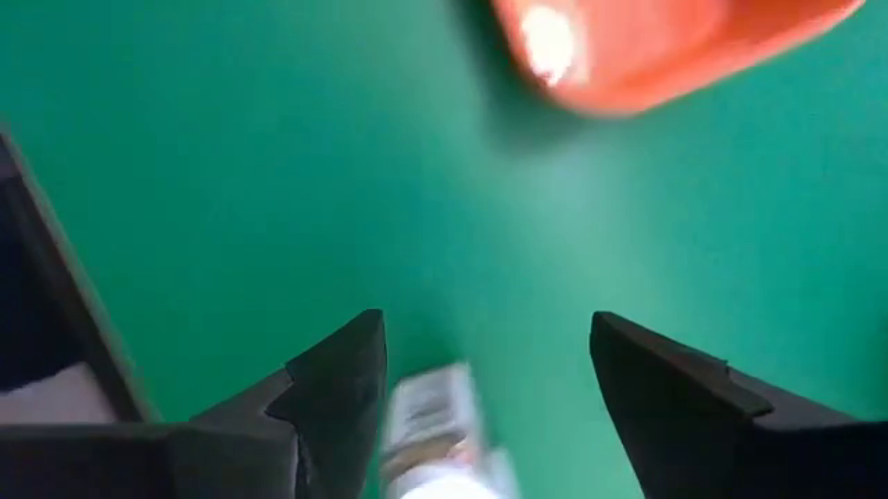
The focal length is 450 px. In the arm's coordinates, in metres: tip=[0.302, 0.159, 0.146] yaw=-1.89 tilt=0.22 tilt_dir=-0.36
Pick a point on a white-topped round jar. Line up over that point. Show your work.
White-topped round jar: pixel (437, 430)
Where the gripper would land: (466, 248)
Offset right in the picture: about -0.016 m
Offset up in the picture: about -0.073 m
Picture right, in the arm's axes = (cos(yaw), sin(yaw)) = (cos(-1.89), sin(-1.89)) = (-0.314, -0.949)
Picture up, in the arm's axes = (-sin(yaw), cos(yaw)) = (0.949, -0.314)
Move = offset right * picture right + offset up * picture up = -0.016 * (-0.314, -0.949) + (-0.073) * (0.949, -0.314) = (-0.064, 0.038) m
New position = tip + move = (0.302, 0.159) + (-0.064, 0.038) = (0.238, 0.197) m
Length of the move = sqrt((-0.064)^2 + 0.038^2) = 0.074 m
Lined up before moving (within 0.02 m)? 0.074 >= 0.02, so no
